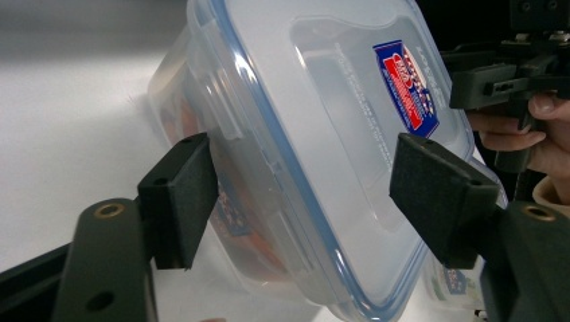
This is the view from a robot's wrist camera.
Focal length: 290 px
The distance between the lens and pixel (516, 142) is 0.23 m.
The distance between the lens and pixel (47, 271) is 0.06 m.
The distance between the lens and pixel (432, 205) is 0.09 m.
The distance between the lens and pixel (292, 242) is 0.10 m.
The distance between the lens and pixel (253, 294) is 0.13 m.
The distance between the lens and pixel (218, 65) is 0.09 m.
